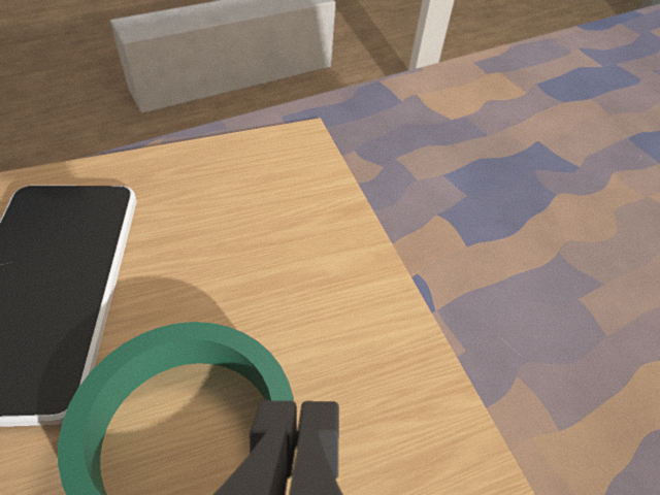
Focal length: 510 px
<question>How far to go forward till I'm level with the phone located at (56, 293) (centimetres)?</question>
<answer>13.5 centimetres</answer>
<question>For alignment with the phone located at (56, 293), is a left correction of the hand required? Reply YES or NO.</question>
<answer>YES</answer>
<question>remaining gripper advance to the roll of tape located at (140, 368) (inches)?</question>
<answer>4.0 inches</answer>
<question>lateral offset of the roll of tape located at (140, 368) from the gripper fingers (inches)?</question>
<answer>Left 3.2 inches</answer>
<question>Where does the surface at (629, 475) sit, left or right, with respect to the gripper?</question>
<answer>Right</answer>
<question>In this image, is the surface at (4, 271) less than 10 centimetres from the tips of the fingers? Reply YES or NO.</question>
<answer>NO</answer>
